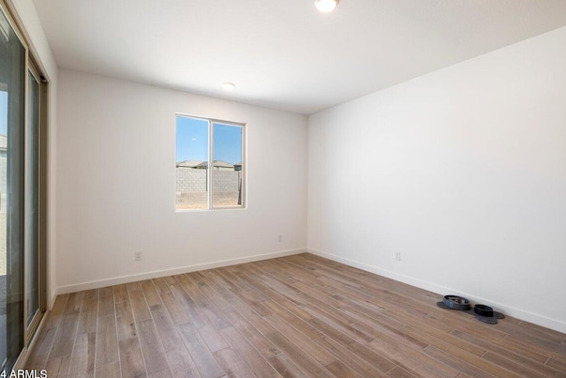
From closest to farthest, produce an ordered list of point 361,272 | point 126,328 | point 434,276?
point 126,328 < point 434,276 < point 361,272

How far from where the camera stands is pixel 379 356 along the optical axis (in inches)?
77.2

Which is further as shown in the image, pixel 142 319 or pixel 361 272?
pixel 361 272

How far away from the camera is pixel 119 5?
2101mm

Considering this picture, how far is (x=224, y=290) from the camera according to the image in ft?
10.6

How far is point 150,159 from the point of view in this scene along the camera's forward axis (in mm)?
3658

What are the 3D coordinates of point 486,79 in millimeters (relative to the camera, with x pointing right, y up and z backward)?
(2150, 1157, -2845)

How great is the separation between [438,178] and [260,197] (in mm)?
2704

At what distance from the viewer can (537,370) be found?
1.84 metres

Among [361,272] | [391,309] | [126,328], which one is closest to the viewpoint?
[126,328]

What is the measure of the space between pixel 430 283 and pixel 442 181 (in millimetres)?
1261

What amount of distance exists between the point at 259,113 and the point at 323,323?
349cm

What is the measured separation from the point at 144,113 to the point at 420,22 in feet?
11.1

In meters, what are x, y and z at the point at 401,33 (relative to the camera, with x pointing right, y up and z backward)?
(1.10, 1.44, -2.49)

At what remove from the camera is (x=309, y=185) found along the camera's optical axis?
5.24 metres

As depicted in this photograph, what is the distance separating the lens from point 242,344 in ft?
6.88

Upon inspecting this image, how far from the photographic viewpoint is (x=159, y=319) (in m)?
2.50

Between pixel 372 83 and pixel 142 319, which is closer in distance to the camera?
pixel 142 319

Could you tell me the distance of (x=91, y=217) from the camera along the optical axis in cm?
325

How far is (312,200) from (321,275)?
1.67m

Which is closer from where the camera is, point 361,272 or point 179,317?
point 179,317

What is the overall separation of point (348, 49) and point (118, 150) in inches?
120

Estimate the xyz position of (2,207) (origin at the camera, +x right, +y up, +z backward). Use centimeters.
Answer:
(-169, -11, -157)
